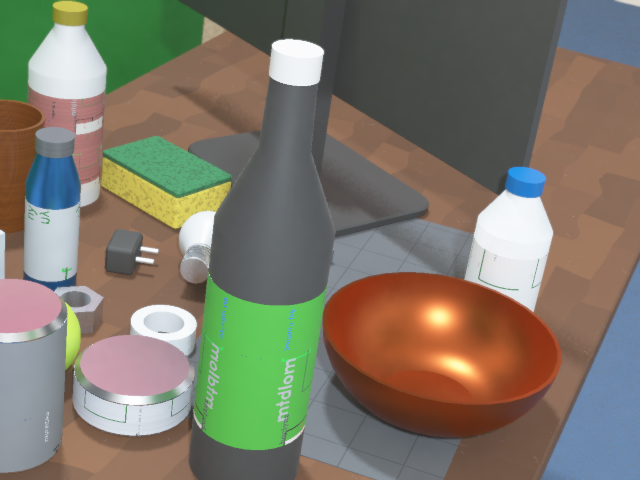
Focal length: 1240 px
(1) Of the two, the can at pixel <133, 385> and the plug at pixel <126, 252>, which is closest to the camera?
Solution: Going with the can.
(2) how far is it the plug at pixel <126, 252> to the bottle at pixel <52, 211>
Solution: Roughly 9.2 centimetres.
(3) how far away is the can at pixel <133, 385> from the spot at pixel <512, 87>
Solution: Looks like 39.2 centimetres.
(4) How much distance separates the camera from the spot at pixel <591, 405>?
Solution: It's about 253.6 centimetres away.
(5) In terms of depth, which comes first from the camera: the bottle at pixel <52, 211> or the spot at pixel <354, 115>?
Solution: The bottle at pixel <52, 211>, I think.
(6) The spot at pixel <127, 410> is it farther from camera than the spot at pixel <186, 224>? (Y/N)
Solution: N
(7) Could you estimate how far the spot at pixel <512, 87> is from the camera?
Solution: Somewhere near 100.9 centimetres.
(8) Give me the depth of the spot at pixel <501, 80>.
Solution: Maybe 101.7 centimetres.
